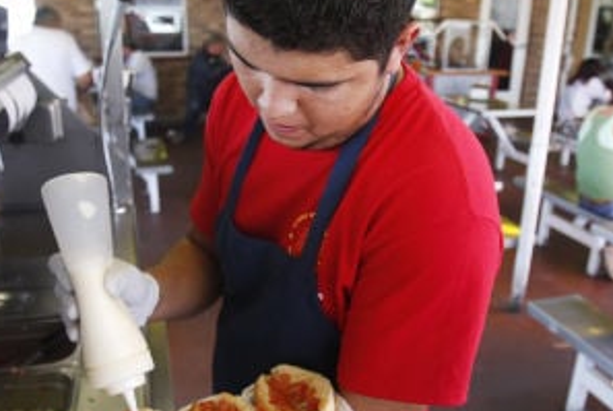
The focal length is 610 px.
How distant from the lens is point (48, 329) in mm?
2062

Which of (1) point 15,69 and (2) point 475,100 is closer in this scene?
(1) point 15,69

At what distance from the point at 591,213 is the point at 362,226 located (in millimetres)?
4552

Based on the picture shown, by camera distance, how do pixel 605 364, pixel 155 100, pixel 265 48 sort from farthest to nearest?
pixel 155 100
pixel 605 364
pixel 265 48

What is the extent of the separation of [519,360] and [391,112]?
3123 mm

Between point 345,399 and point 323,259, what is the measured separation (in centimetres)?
25

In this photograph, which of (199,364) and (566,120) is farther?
(566,120)

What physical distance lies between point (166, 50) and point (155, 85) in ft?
3.41

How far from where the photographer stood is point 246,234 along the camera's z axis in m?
1.30

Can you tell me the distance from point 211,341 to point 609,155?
10.9ft

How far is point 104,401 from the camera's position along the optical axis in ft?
5.15

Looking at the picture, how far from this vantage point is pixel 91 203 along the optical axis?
966 millimetres

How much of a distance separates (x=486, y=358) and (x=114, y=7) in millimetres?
2836

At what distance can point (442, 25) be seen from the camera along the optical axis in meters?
10.2

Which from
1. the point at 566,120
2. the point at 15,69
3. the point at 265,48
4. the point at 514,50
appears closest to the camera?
the point at 265,48

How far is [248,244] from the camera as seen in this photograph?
1.25 metres

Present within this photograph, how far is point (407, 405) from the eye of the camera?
1003mm

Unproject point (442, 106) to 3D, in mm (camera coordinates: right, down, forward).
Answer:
(255, -182, 1169)

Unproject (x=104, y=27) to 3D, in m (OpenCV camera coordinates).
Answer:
(-0.83, -0.72, 2.63)

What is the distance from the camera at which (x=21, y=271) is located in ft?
8.07

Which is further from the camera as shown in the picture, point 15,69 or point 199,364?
point 199,364

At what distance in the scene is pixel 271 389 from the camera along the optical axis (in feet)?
3.12

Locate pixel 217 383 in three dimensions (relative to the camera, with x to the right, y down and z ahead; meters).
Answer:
(-0.22, 0.43, 1.46)
